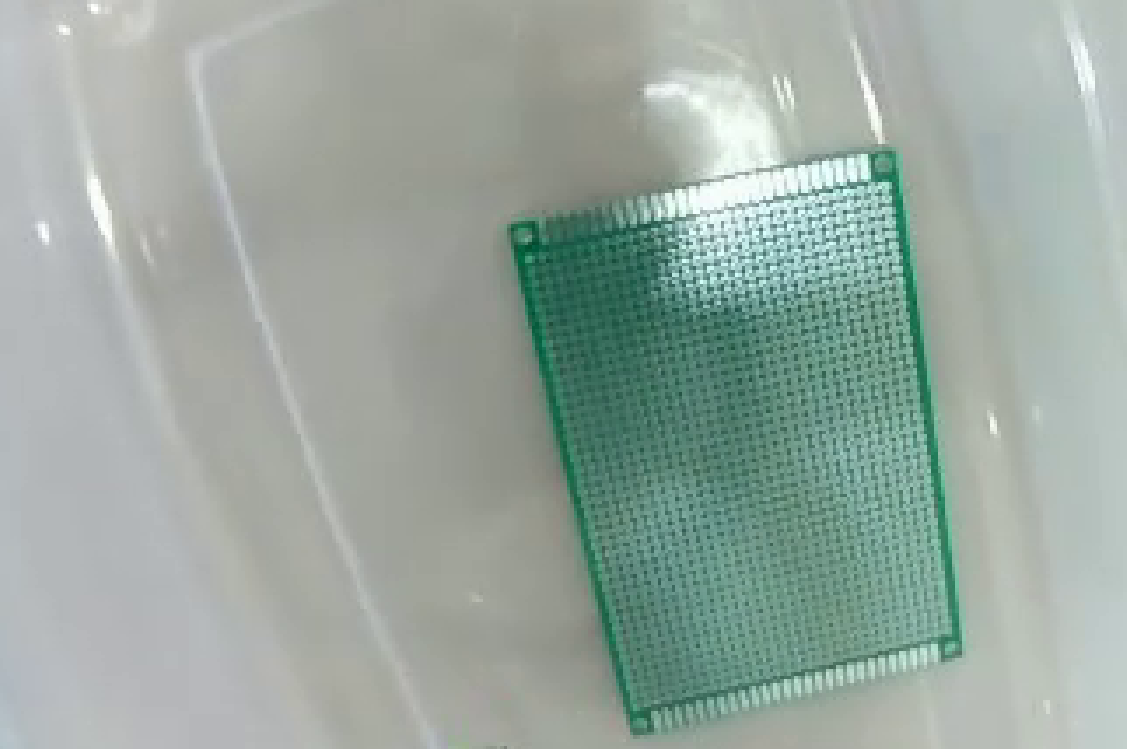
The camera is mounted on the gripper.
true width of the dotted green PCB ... 8.1cm
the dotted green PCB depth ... 27.4cm
